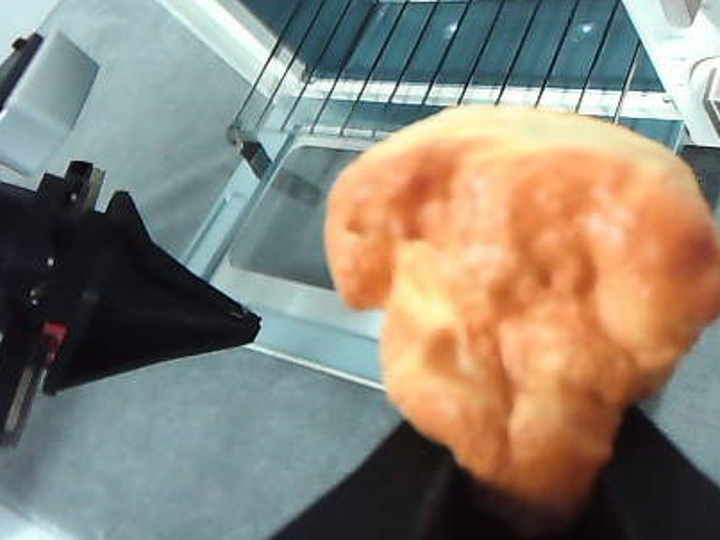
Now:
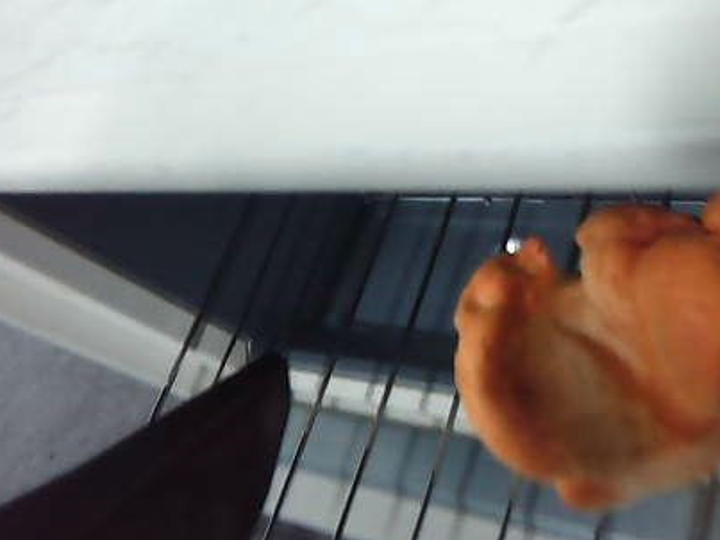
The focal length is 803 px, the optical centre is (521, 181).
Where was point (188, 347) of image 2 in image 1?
[270, 60]
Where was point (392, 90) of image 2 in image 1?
out of view
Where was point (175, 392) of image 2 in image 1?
[259, 89]
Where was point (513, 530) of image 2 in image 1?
hidden
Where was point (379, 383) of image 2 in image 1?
[374, 80]
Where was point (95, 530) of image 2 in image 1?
on the gripper
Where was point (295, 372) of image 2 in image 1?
[328, 78]
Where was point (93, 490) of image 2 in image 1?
on the gripper
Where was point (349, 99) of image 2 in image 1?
out of view
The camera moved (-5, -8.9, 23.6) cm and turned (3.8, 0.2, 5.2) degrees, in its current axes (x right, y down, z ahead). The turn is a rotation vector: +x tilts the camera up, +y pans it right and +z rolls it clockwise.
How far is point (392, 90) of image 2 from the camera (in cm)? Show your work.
In image 1: out of view, so can't triangulate
Estimated depth ≈ 8.1 cm
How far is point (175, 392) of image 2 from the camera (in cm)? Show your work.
In image 1: (259, 89)
Lens distortion: small
Without the rotation = (259, 89) rotated by (-3.8, -0.2, -5.2) degrees = (252, 167)
Disparity in y = 167 − 392 = -225 px
Pixels from centre = 167 − 181 = -14 px
Depth = (focal length × move down − pixels from centre × move ahead) / disparity = (803 × (-8.9) − (-14) × 23.6) / (-225) = (-7146.7 − (-330.4)) / (-225) = -6816.3 / (-225) = 30.3 cm
